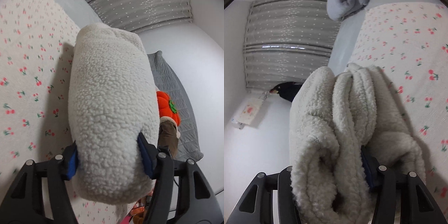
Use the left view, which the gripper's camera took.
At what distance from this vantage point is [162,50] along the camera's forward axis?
157.6cm

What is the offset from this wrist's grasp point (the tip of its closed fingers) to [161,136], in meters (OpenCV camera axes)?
(0.279, 0.103, 0.403)

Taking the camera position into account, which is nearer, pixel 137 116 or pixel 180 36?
pixel 137 116

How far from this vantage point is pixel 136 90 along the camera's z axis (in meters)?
0.110

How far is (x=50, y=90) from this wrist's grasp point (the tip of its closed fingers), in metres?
0.120

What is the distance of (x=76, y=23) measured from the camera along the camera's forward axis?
0.315m

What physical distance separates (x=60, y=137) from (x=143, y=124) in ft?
0.403

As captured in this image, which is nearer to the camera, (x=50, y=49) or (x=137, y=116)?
(x=137, y=116)

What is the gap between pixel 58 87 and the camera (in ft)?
0.560

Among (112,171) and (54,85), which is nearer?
(112,171)

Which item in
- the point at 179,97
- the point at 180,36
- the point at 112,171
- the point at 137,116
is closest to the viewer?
the point at 112,171

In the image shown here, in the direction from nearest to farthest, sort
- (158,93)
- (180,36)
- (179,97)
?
1. (158,93)
2. (179,97)
3. (180,36)

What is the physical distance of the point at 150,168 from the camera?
6.8 centimetres

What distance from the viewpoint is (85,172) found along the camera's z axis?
0.080m

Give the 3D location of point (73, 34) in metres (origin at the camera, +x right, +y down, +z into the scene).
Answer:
(-0.129, -0.266, 0.277)

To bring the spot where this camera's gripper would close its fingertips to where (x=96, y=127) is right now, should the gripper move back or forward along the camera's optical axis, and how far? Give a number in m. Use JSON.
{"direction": "back", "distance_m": 0.040}

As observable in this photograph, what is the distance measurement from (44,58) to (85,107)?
0.133 m

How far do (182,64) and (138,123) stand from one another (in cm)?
187.2

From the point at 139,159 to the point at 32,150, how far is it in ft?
0.404

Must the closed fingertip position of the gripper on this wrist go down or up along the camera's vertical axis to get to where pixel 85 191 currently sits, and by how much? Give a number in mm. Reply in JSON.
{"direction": "down", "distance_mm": 43}

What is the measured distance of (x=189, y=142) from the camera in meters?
0.945

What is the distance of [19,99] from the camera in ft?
0.309

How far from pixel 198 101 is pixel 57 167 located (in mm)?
1652

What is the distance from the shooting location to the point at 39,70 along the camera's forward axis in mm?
131

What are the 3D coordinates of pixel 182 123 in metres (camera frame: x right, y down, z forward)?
(0.849, 0.144, 1.075)

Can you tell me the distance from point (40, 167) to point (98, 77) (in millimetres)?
104

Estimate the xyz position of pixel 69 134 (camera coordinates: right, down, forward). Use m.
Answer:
(-0.072, 0.039, 0.168)
